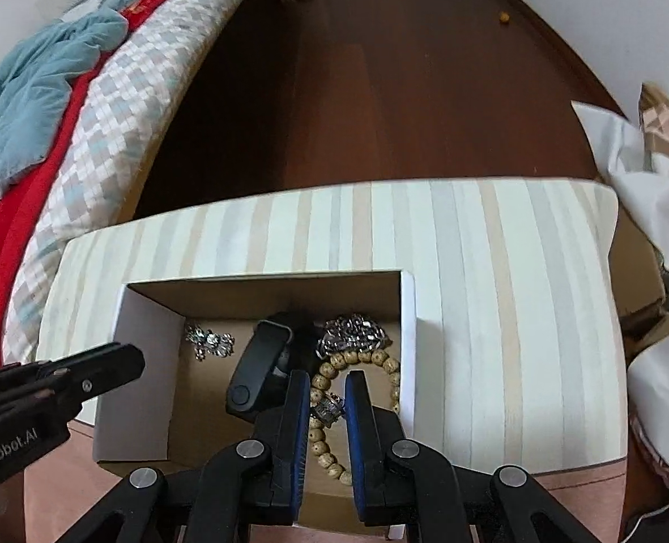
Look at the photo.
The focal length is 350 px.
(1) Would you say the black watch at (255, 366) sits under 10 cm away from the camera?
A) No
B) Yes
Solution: A
